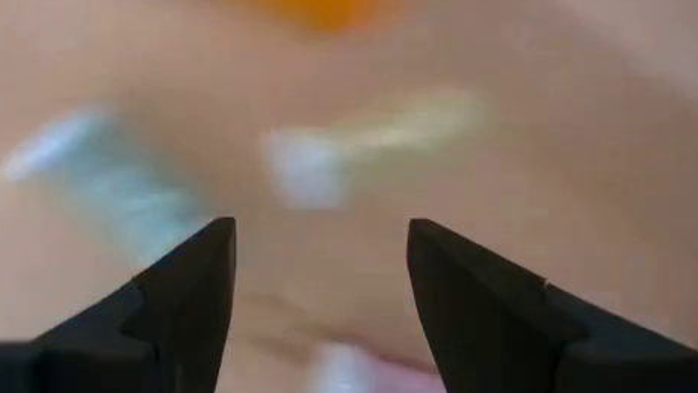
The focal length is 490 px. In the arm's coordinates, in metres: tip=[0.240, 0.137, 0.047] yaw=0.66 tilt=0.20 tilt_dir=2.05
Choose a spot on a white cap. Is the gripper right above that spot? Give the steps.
White cap: pixel (301, 151)
Going straight down, the gripper lands at: (305, 177)
Error right in the picture ≈ -0.002 m
Error up in the picture ≈ 0.009 m
Picture right, in the arm's axes = (cos(yaw), sin(yaw)) = (cos(0.66), sin(0.66)) = (0.790, 0.613)
Picture up, in the arm's axes = (-sin(yaw), cos(yaw)) = (-0.613, 0.790)
Move = error right × picture right + error up × picture up = -0.002 × (0.790, 0.613) + 0.009 × (-0.613, 0.790) = (-0.007, 0.006) m
New position = tip + move = (0.240, 0.137) + (-0.007, 0.006) = (0.233, 0.143) m
Distance to move = √((-0.007)² + 0.006²) = 0.009 m
Lined up (within 0.02 m)? 0.009 < 0.02, so yes
